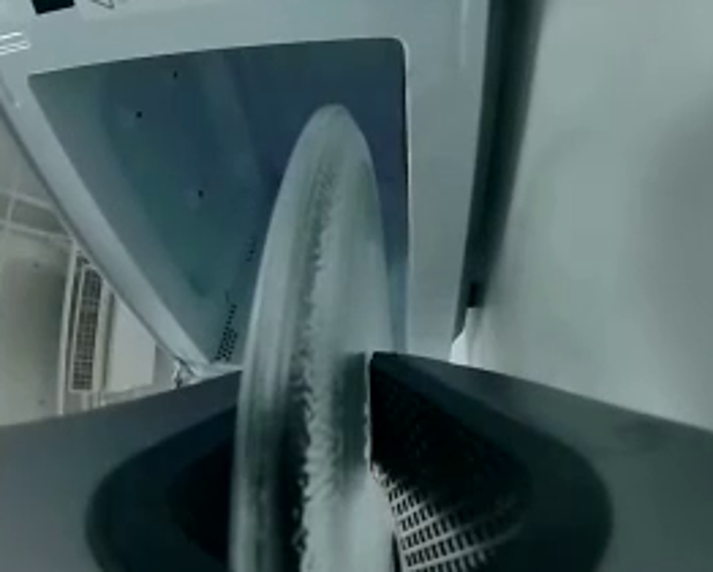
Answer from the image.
deeper object, the spot at (96, 4) vs the spot at (254, 148) - The spot at (254, 148)
deeper of the spot at (537, 167) and the spot at (455, 412) - The spot at (537, 167)
the spot at (455, 412) ↔ the spot at (96, 4) distance - 0.175 metres
